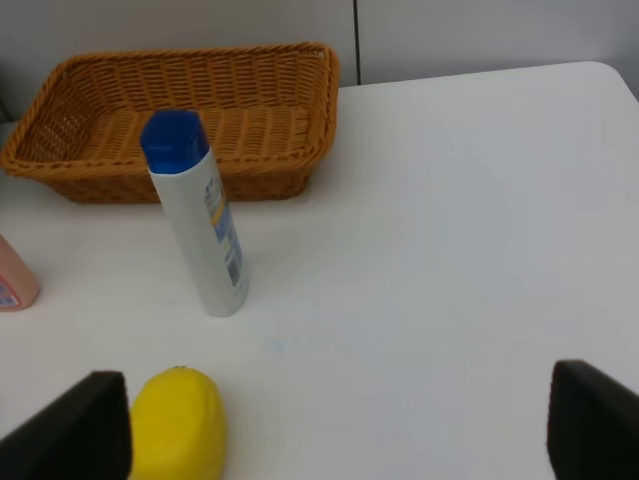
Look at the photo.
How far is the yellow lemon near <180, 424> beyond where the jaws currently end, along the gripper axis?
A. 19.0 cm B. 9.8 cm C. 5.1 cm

A

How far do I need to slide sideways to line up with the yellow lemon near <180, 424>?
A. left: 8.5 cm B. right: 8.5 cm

A

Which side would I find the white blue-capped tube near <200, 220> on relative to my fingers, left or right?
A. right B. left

B

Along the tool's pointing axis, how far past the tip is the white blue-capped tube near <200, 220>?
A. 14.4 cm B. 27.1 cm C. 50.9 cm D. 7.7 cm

B

